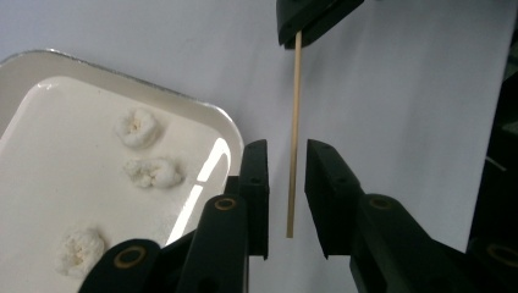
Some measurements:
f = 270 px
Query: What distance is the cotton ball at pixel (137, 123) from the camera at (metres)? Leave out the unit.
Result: 0.145
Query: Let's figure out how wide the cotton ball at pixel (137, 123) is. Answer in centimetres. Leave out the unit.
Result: 2.1
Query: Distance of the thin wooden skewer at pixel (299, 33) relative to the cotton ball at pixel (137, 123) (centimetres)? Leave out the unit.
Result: 9.8
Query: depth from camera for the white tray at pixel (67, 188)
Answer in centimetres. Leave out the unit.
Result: 15.0
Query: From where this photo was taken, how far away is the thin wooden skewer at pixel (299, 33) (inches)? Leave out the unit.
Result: 4.9
